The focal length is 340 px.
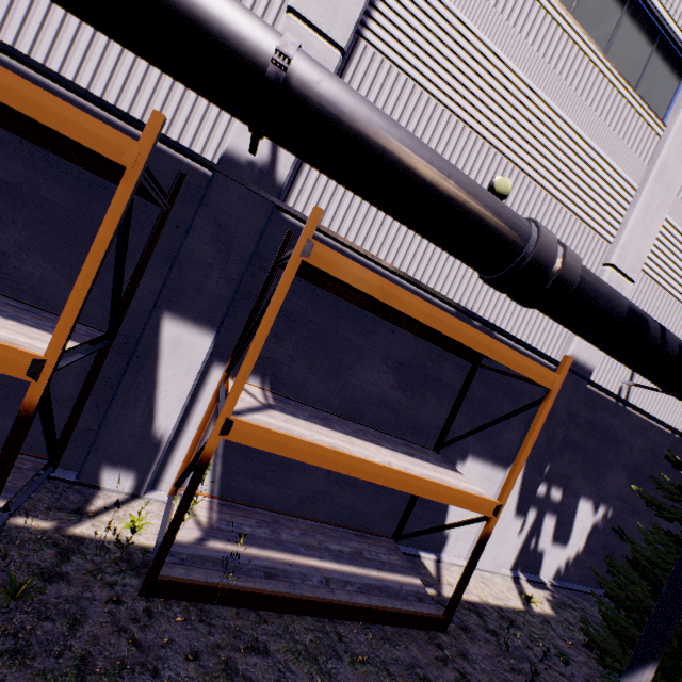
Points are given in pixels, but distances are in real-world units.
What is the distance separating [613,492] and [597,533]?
47.5 inches

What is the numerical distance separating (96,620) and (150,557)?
3.18 ft

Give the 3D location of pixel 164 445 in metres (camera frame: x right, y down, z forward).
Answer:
(-2.75, 1.63, 5.31)

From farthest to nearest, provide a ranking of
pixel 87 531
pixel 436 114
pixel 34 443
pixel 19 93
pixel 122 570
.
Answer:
pixel 436 114
pixel 34 443
pixel 87 531
pixel 122 570
pixel 19 93

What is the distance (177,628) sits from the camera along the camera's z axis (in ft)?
12.1

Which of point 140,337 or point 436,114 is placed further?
point 436,114

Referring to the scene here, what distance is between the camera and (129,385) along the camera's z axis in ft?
16.5

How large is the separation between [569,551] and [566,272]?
8096 mm

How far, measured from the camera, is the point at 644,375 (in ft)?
24.0

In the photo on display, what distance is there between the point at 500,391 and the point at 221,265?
6.24m

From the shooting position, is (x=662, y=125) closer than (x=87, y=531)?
No

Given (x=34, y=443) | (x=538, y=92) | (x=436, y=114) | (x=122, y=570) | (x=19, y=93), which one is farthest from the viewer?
(x=538, y=92)

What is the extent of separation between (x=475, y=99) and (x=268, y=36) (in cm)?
430

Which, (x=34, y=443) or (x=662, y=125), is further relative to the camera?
(x=662, y=125)

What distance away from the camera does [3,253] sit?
4.50m

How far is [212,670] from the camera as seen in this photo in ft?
11.3

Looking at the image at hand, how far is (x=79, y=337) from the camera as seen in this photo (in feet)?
13.9

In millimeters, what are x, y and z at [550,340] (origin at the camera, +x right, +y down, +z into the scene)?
(4749, -12, 7734)

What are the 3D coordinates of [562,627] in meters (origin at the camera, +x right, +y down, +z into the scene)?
(4.61, 5.97, 7.11)

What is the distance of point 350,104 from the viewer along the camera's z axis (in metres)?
4.05

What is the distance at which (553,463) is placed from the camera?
839 cm

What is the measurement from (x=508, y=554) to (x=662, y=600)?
15.0ft

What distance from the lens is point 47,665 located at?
2.92 m
